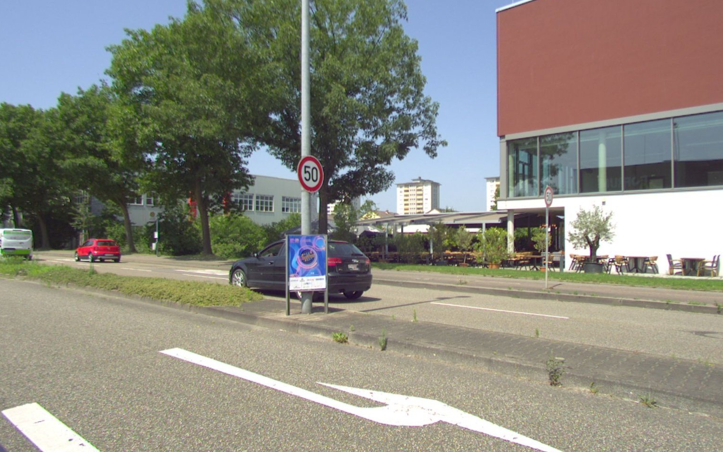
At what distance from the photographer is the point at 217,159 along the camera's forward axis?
29752 millimetres

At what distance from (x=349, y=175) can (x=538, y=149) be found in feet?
33.2

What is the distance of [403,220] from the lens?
3517cm

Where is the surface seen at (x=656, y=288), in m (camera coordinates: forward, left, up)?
(13.81, -8.79, -1.80)

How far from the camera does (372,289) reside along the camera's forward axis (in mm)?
9312

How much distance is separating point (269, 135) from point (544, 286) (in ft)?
50.4

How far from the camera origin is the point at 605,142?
23093 mm

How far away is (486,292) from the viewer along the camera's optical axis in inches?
560

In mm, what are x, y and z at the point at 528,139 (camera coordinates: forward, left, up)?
(25400, -9093, 4583)

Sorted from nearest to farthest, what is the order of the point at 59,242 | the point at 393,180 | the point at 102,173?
the point at 393,180
the point at 102,173
the point at 59,242

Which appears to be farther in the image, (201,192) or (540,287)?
(201,192)

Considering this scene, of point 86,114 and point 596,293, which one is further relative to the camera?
point 86,114

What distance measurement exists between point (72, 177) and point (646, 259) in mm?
38347

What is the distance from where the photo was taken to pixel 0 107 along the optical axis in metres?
53.4

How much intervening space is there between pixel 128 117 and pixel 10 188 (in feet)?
108

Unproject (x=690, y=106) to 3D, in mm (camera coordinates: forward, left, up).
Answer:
(20349, -14475, 5125)

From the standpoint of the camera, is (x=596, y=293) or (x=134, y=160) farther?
(x=134, y=160)

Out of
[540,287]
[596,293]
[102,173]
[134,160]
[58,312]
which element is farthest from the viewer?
[102,173]

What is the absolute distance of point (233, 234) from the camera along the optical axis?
53354 mm

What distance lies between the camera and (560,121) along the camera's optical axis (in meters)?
24.1

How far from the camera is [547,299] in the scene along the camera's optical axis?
12.9 meters

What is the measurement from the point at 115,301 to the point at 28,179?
55.6 meters

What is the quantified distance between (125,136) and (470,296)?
880 inches
